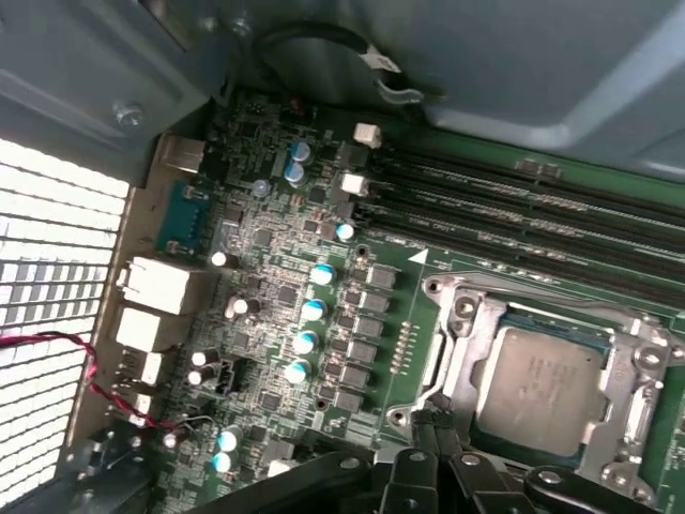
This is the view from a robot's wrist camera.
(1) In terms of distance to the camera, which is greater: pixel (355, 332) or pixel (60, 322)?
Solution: pixel (355, 332)
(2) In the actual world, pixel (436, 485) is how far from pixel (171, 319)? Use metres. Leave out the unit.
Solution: 0.118
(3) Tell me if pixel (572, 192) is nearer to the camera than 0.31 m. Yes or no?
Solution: Yes.
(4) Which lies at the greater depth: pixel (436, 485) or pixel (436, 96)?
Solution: pixel (436, 96)
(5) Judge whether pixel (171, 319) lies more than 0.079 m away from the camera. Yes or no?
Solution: Yes.
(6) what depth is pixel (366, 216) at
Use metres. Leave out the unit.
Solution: 0.169
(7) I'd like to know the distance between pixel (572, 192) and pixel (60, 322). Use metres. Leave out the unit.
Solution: 0.190
